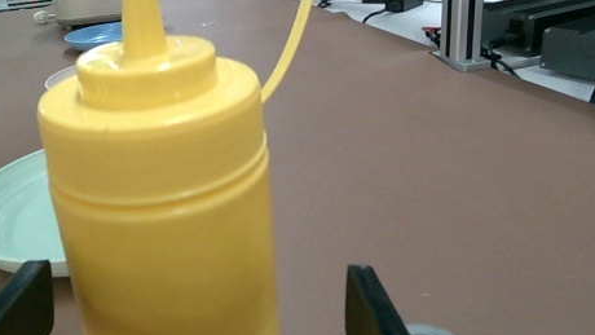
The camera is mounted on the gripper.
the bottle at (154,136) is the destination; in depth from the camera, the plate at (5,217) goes closer
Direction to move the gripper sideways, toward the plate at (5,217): left.
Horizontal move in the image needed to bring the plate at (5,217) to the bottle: right.
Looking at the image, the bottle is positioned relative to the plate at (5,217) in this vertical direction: up.
